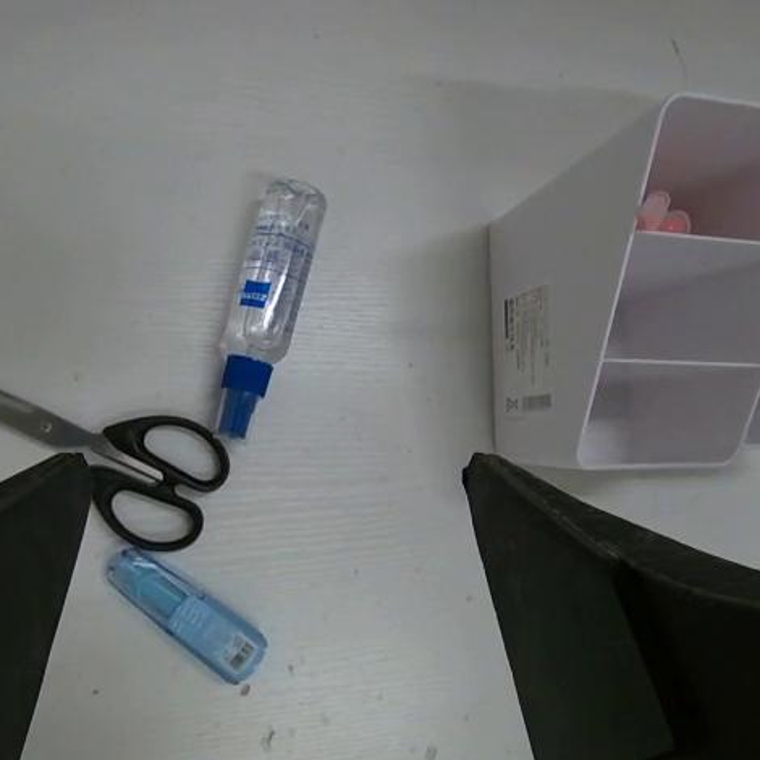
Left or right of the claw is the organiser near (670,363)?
right

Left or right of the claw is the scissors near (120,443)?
left

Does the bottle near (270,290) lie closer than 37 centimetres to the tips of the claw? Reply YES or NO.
YES.

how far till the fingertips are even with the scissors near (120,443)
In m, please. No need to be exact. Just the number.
0.09

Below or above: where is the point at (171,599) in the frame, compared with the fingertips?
Below.

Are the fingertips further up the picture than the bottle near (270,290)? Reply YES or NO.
NO.

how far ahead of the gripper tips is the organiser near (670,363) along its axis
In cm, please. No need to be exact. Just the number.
11

